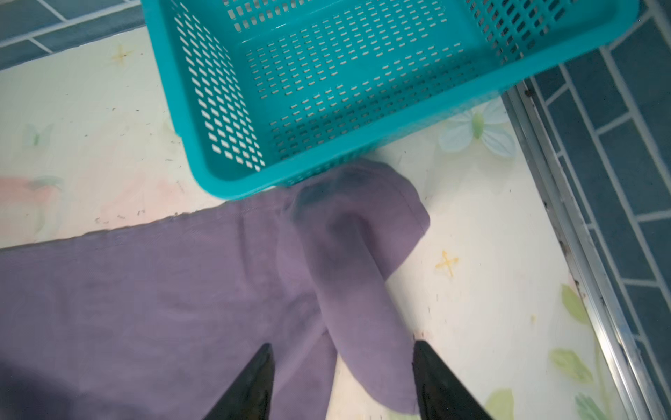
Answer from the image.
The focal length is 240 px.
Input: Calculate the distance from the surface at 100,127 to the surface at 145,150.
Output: 0.08 m
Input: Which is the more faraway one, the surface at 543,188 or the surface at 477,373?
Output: the surface at 543,188
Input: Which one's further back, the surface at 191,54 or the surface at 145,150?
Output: the surface at 145,150
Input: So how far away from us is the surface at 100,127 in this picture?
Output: 0.31 m
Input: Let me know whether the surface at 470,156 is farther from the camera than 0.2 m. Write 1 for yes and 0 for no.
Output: 1
